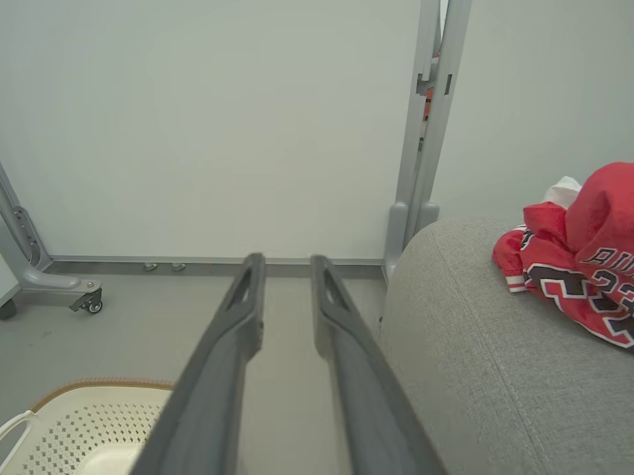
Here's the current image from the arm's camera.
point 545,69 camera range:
23.7 inches
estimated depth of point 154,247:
31.1 inches
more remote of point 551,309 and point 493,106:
point 493,106
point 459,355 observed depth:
12.2 inches
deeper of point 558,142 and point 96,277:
point 96,277
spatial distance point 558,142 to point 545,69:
5.7 inches
